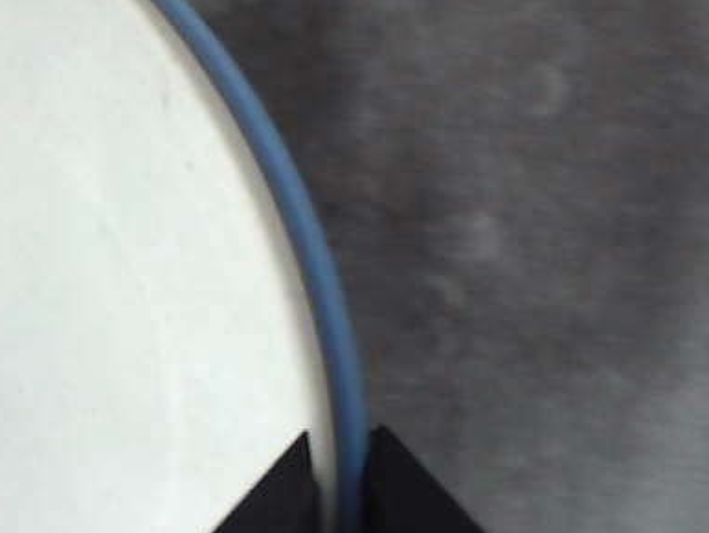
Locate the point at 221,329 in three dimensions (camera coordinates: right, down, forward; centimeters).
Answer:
(-2.5, 1.2, 15.3)

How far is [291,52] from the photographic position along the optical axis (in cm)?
26.5

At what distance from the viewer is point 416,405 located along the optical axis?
227 mm

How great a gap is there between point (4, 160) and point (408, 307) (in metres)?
0.11

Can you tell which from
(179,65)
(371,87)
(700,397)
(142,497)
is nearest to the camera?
(179,65)

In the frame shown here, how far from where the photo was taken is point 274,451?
0.484ft

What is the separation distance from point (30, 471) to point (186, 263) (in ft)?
0.20

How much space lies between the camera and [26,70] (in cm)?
16.3

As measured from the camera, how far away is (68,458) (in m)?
0.17

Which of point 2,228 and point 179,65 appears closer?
point 179,65

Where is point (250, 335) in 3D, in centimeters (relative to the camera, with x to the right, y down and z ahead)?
(-1.9, 1.2, 14.9)

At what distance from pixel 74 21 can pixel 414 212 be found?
0.11m

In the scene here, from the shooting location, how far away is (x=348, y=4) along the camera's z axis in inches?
10.14

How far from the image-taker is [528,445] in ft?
0.69

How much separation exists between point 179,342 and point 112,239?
25mm

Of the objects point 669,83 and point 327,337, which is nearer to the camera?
point 327,337

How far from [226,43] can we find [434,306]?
12.0 centimetres

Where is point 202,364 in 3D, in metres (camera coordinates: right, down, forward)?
(-0.029, 0.019, 0.155)

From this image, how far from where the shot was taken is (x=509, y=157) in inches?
8.86

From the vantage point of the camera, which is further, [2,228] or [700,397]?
[700,397]

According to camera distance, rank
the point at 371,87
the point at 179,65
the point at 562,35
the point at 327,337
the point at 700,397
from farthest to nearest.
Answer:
the point at 371,87
the point at 562,35
the point at 700,397
the point at 179,65
the point at 327,337

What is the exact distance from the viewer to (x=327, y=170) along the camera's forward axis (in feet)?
0.82

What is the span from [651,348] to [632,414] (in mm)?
17
